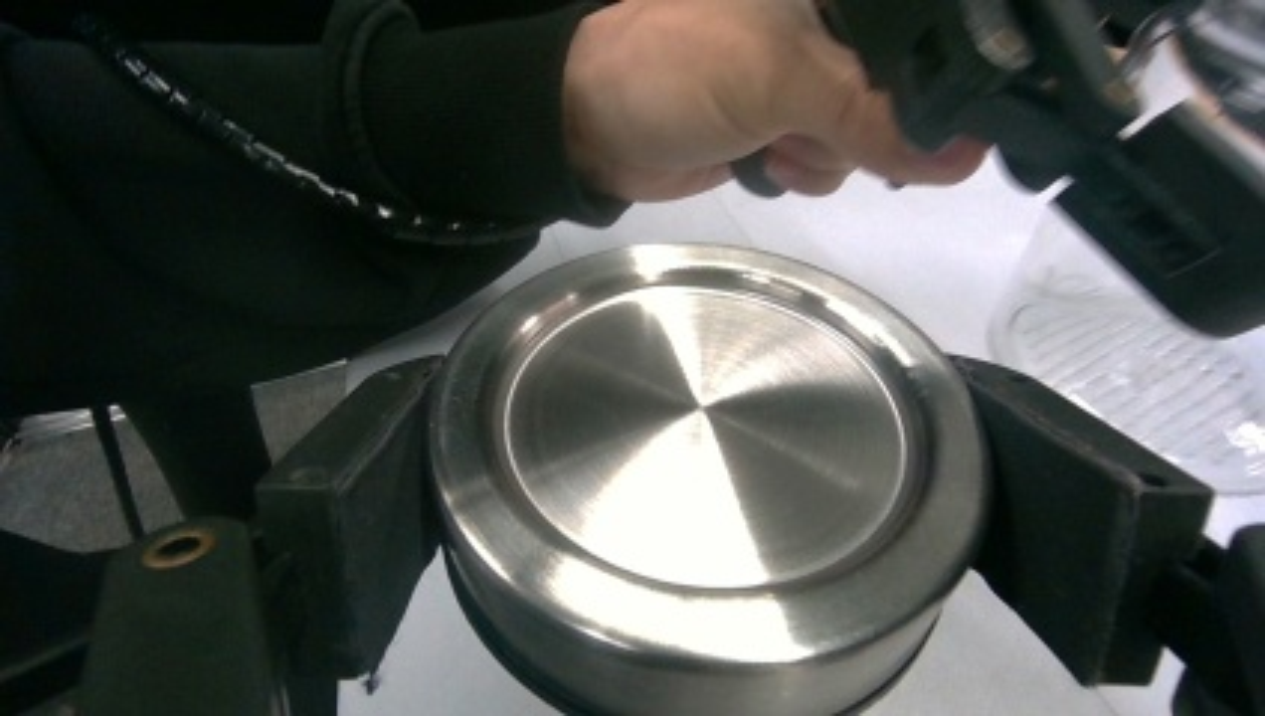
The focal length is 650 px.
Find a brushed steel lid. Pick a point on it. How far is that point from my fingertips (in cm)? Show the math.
Where the fingertips would meet: pixel (682, 395), depth ~ 11.2 cm
Brushed steel lid: pixel (708, 463), depth ~ 7.5 cm
Ahead = object depth - fingertip depth = 7.5 - 11.2 = -3.7 cm
Right of the fingertips ~ 0.0 cm
Down from the fingertips ~ 0.6 cm
Straight-line distance = sqrt(ahead**2 + right**2 + down**2) = sqrt((-3.7)**2 + 0.0**2 + 0.6**2) = 3.7 cm
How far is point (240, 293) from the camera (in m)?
0.235
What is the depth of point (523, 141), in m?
0.198
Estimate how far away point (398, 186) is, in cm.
21.3
